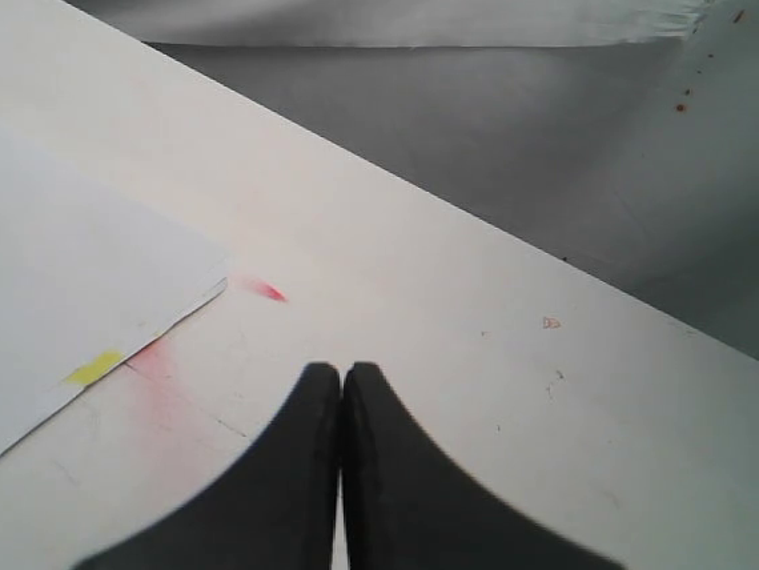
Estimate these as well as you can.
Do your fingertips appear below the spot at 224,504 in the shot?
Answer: no
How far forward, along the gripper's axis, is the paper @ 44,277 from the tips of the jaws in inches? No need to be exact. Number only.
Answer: 10
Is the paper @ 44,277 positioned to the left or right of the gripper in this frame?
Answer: left
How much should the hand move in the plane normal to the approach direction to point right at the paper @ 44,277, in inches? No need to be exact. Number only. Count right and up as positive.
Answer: -6, -3
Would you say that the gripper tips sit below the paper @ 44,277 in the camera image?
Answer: yes
